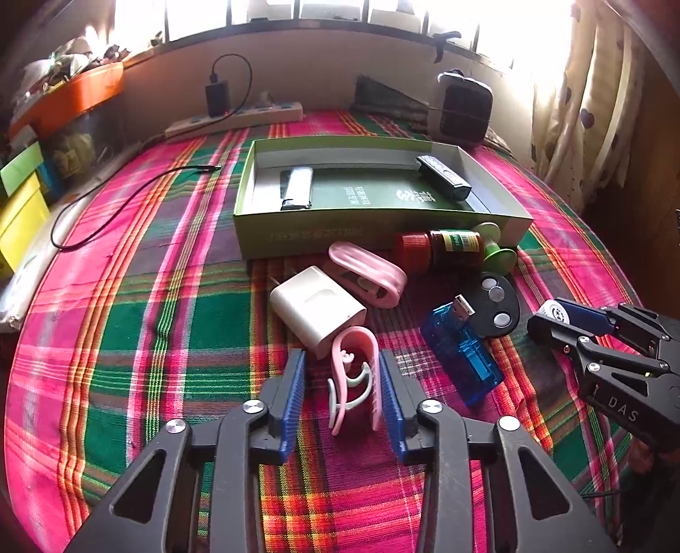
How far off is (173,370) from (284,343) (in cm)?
6.5

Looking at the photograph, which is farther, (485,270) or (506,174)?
(506,174)

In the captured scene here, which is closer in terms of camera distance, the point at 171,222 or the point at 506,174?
the point at 171,222

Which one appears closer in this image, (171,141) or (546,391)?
(546,391)

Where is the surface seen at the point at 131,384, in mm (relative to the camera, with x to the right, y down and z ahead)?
(-118, 54, 106)

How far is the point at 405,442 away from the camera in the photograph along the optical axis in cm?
6.7

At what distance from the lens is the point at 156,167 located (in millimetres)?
272

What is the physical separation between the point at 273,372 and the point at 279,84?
1.789ft

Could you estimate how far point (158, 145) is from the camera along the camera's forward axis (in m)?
0.338

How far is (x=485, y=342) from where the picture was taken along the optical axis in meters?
0.142

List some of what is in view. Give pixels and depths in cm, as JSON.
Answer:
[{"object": "pink clip", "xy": [355, 374], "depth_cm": 12.3}, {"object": "green box", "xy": [383, 230], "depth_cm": 16.4}]

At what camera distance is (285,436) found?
0.069 m

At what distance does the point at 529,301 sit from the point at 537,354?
0.157 ft

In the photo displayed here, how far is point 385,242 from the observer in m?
0.173

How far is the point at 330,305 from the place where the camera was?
0.414 feet

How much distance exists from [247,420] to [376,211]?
0.129 meters

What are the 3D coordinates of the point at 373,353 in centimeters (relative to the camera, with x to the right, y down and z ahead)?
(1.6, 3.0, 11.8)

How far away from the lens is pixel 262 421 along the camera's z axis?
0.072 metres
